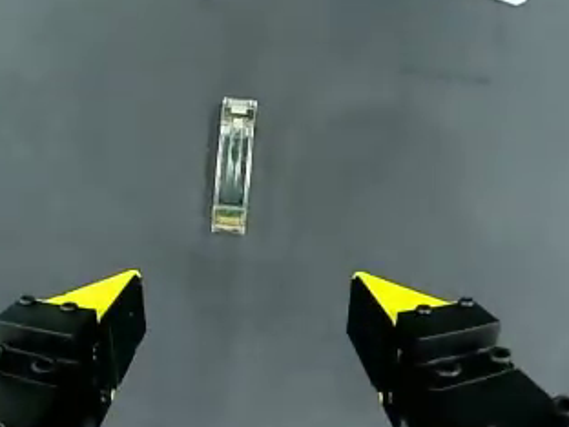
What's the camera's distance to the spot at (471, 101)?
0.178 m
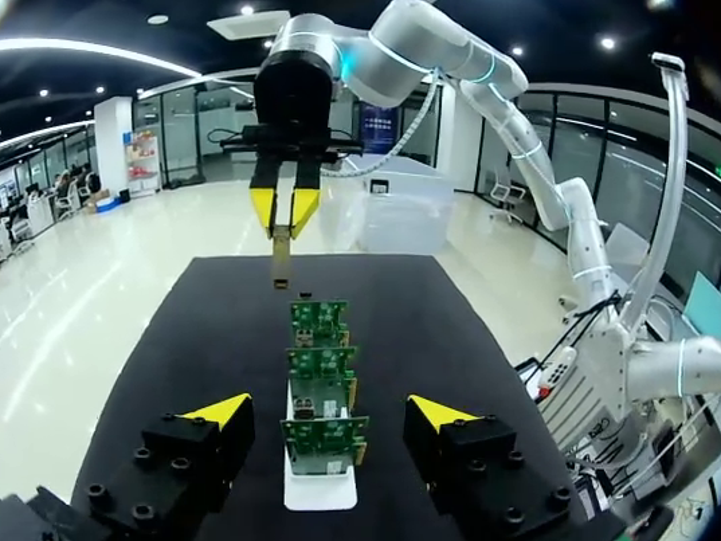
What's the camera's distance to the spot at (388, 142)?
4.704 m
